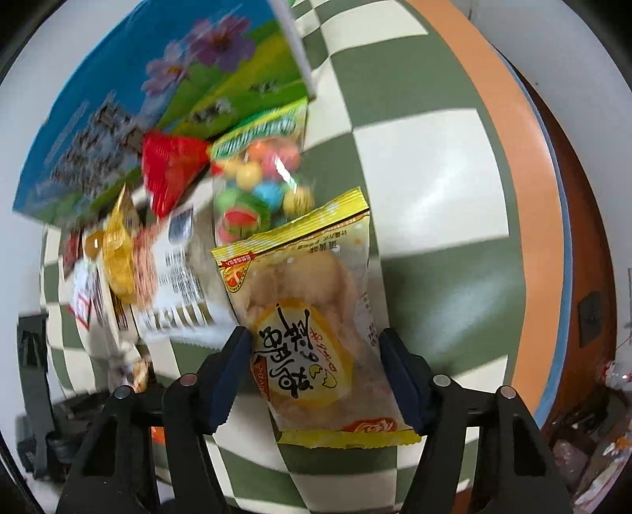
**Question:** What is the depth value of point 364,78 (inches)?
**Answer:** 4.0 inches.

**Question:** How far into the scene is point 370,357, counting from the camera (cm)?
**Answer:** 10.3 centimetres.

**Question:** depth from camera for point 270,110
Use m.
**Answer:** 0.125 metres.

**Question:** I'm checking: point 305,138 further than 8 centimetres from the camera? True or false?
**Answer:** True.

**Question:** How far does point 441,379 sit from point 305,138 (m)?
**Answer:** 0.127 metres.

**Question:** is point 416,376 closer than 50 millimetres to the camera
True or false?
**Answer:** False.

